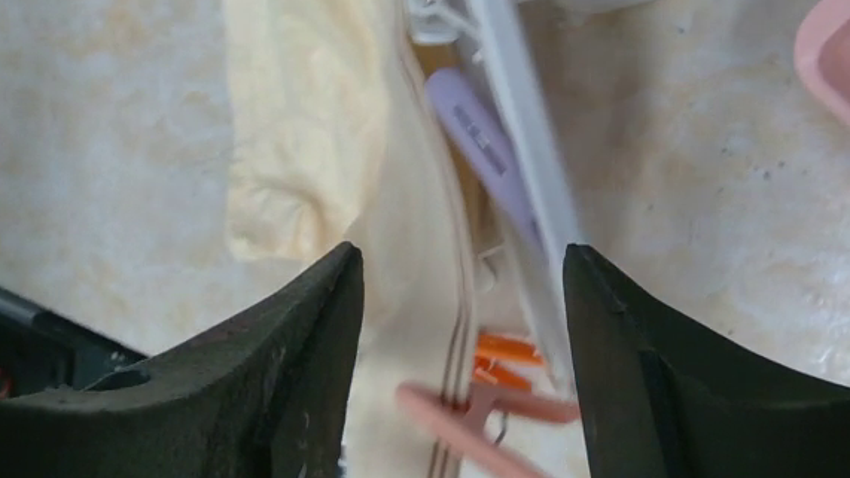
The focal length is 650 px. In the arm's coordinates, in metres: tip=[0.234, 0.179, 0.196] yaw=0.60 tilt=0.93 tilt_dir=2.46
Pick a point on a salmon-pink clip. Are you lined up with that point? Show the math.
Salmon-pink clip: pixel (454, 426)
Going straight down, the gripper lands at: (537, 231)
Gap right in the picture ≈ -0.018 m
Gap up in the picture ≈ -0.057 m
Picture right, in the arm's axes = (cos(yaw), sin(yaw)) = (cos(0.60), sin(0.60)) = (0.825, 0.565)
Picture up, in the arm's axes = (-sin(yaw), cos(yaw)) = (-0.565, 0.825)
Move = gap right × picture right + gap up × picture up = -0.018 × (0.825, 0.565) + (-0.057) × (-0.565, 0.825) = (0.017, -0.057) m
New position = tip + move = (0.234, 0.179) + (0.017, -0.057) = (0.251, 0.122) m
Length of the move = √(0.017² + (-0.057)²) = 0.059 m
Lined up (within 0.02 m)? 0.059 ≥ 0.02, so no
